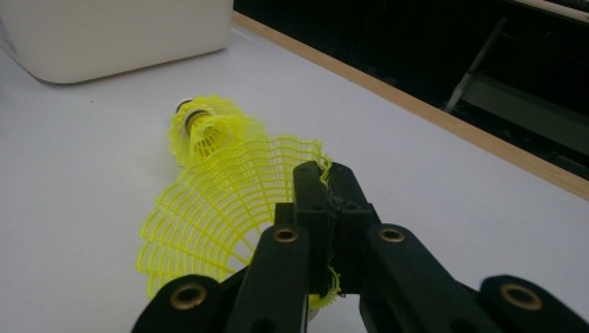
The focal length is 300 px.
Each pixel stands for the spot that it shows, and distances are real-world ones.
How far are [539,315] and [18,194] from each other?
0.898ft

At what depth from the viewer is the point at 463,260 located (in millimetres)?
235

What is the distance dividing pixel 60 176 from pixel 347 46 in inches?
59.13

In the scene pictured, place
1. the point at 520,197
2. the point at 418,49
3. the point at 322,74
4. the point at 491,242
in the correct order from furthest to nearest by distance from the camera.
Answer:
the point at 418,49, the point at 322,74, the point at 520,197, the point at 491,242

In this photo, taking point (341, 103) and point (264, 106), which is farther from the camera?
point (341, 103)

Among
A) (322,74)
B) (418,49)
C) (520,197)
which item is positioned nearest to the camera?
(520,197)

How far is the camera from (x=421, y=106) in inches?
18.36

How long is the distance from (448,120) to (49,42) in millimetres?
485

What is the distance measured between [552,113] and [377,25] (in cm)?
89.4

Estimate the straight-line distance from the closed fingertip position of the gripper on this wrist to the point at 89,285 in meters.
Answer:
0.149

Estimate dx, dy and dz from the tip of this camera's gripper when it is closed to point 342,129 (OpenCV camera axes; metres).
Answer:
(0.045, -0.048, 0.226)

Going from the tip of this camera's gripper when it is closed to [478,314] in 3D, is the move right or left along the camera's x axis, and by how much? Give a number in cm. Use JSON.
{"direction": "right", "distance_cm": 2.1}

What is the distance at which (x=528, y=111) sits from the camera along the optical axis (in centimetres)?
141.6

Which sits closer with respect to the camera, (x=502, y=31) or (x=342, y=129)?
(x=342, y=129)

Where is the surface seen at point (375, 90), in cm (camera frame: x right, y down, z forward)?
(12.8, -11.8, 47.1)

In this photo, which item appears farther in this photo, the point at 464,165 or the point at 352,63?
the point at 352,63

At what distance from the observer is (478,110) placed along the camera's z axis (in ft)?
5.213

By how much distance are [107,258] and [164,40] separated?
263 millimetres

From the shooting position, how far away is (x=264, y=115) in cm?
33.0

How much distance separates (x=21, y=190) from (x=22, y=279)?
0.072 m

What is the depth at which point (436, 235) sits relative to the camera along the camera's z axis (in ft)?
0.815

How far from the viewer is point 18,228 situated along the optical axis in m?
0.186

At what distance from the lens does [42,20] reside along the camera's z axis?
0.254 metres

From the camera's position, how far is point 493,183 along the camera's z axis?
1.043 feet

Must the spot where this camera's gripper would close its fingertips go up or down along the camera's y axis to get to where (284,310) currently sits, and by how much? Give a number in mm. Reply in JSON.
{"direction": "down", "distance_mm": 18}

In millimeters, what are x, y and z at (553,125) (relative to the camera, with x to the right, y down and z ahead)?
(1203, -189, 1388)

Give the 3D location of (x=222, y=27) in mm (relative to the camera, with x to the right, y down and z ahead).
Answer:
(-94, -185, 400)
